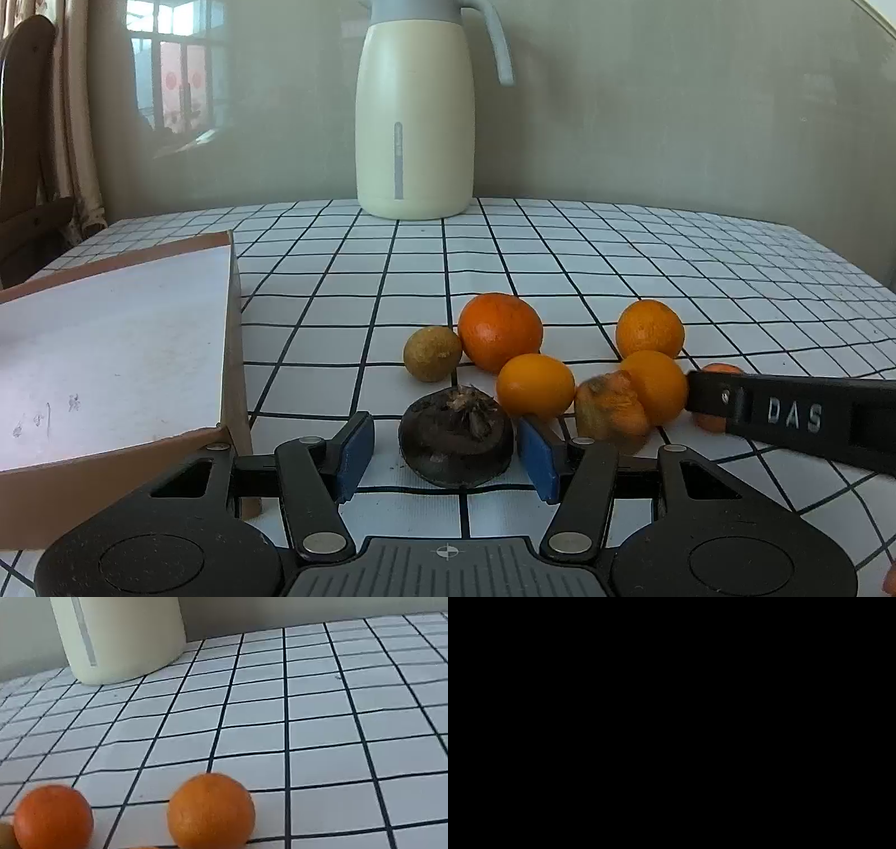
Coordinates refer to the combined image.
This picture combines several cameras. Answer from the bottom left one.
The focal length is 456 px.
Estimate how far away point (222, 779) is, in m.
0.203
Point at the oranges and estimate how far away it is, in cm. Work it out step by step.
Position in the image: (211, 813)
Opposite edges: (179, 788), (243, 846)
Apparent size = sqrt((243 - 179)**2 + (846 - 788)**2) = 86 px
Actual size ~ 3.9 cm
Depth = focal length * actual size / apparent size = 456 * 3.9 / 86 = 20.7 cm
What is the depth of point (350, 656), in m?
0.399
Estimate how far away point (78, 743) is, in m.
0.345
